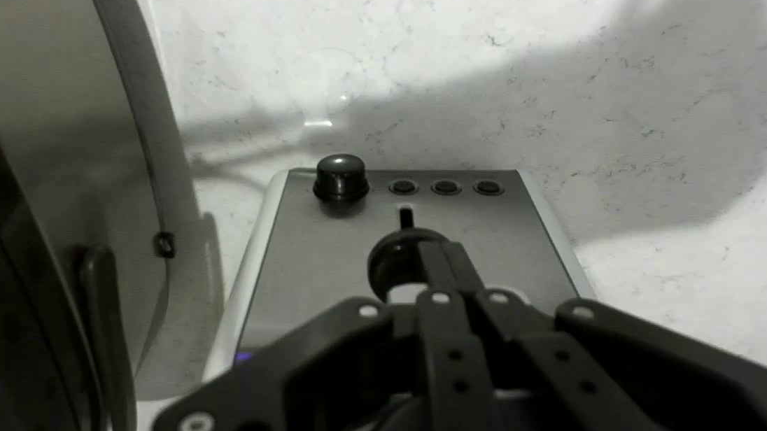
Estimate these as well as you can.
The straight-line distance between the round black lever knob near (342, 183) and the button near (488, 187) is 8 centimetres.
